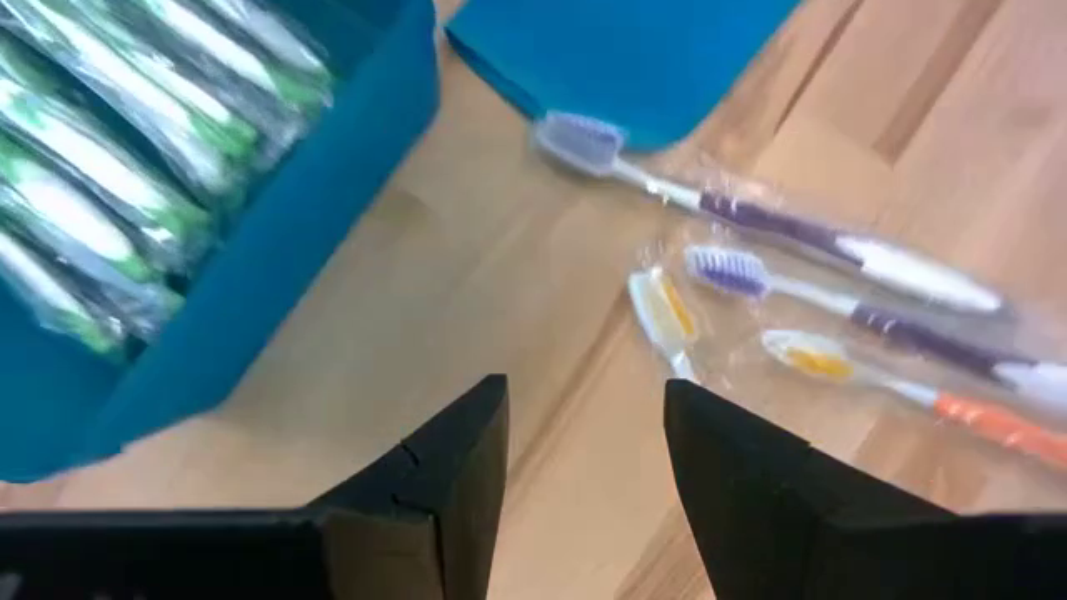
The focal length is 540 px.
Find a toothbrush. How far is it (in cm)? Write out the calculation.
Pixel: (576, 139)
Edges: (535, 126), (1003, 302)
Apparent size = sqrt((1003 - 535)**2 + (302 - 126)**2) = 500 px
Real size ~ 18.1 cm
Distance from the camera = focal length * real size / apparent size = 540 * 18.1 / 500 = 19.5 cm
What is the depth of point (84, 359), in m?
0.188
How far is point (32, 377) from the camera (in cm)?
16.9
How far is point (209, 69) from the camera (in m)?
0.195
